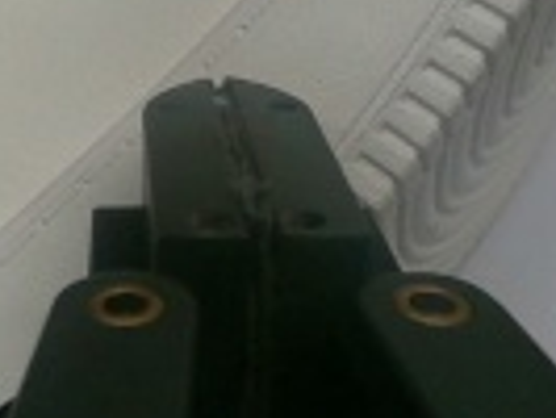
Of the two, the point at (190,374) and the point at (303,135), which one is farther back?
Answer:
Between the point at (190,374) and the point at (303,135), the one lying at greater depth is the point at (303,135).
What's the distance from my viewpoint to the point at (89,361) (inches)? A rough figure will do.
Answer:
The camera sees the point at (89,361) at a depth of 3 inches.
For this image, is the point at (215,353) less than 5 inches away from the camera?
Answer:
Yes.
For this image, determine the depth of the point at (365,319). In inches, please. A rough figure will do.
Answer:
In camera coordinates, the point at (365,319) has a depth of 3 inches.
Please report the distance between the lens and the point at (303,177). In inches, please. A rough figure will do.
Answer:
The point at (303,177) is at a depth of 4 inches.
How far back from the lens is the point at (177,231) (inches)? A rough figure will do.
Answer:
The camera is separated from the point at (177,231) by 3 inches.
